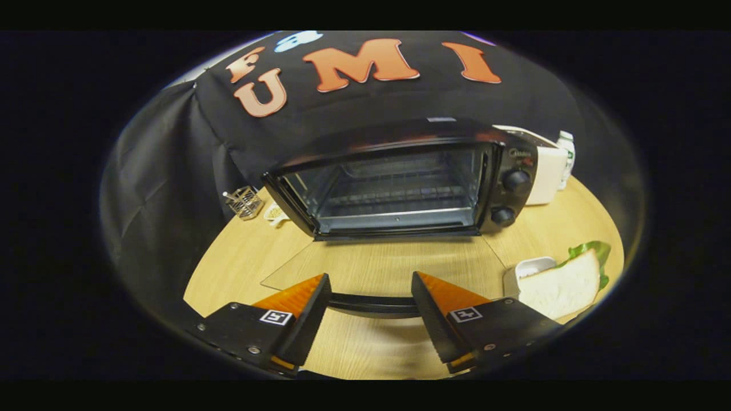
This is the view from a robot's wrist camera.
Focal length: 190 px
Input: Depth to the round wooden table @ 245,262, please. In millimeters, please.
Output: 406 mm
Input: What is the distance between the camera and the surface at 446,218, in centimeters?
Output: 29.6 cm
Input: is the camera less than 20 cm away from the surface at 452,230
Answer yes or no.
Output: no
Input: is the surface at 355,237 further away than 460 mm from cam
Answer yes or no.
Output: no
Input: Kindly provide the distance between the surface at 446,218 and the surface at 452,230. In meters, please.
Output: 0.027 m
